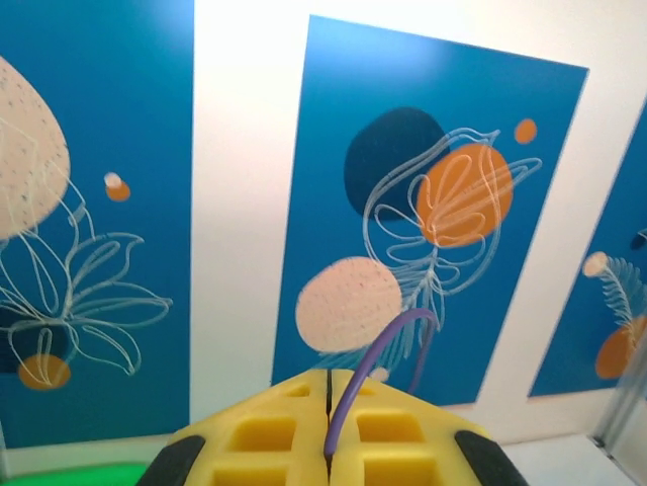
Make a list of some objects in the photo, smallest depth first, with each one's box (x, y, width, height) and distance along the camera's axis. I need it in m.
1. blue floral poster: [0, 0, 193, 448], 0.426 m
2. blue floral poster: [273, 17, 314, 388], 0.556 m
3. blue floral poster: [531, 110, 116, 286], 0.787 m

